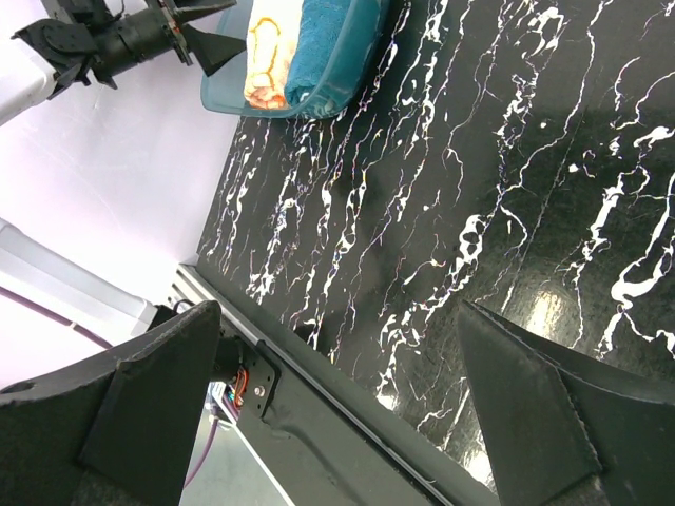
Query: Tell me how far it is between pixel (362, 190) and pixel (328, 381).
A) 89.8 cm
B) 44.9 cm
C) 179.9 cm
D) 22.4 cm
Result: D
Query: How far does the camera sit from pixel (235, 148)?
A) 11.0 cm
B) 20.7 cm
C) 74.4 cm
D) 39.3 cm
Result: C
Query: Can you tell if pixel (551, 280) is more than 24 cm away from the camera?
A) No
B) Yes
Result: B
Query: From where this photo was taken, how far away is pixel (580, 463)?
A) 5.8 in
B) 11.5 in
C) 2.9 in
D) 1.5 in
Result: C
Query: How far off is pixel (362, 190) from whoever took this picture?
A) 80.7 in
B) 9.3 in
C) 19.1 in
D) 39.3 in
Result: C
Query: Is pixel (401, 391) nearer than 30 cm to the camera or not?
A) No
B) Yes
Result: A
